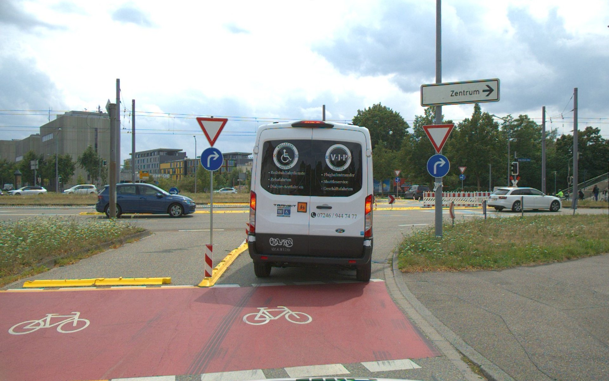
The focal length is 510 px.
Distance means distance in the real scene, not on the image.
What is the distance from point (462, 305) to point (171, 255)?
6806 millimetres

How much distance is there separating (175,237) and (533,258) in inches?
382

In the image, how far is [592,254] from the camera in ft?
39.6

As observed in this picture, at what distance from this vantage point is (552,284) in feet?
27.3

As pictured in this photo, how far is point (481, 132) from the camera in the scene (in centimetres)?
6642

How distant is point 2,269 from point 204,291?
3.44 metres

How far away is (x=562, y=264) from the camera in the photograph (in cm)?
1065

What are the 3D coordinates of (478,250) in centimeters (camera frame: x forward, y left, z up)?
(1063, -350, -126)

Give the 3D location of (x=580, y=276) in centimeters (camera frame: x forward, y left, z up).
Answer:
(894, -474, -147)

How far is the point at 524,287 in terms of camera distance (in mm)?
7926

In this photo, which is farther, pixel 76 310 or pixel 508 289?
pixel 508 289

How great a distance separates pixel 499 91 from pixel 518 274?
5379mm

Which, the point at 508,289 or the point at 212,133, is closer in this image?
the point at 508,289

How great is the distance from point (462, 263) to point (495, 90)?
513 centimetres

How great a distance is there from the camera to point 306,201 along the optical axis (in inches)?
303

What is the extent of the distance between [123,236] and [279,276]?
6301mm

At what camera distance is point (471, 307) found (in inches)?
269

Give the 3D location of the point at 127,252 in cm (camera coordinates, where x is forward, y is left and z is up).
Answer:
(1171, 415, -142)

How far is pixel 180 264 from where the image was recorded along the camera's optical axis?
1011 centimetres

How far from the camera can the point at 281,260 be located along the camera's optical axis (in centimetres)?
761

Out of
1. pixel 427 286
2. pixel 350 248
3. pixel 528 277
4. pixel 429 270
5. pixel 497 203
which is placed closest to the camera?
pixel 350 248

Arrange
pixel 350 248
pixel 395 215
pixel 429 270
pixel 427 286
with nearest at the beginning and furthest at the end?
pixel 350 248 < pixel 427 286 < pixel 429 270 < pixel 395 215

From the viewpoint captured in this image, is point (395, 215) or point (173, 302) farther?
point (395, 215)
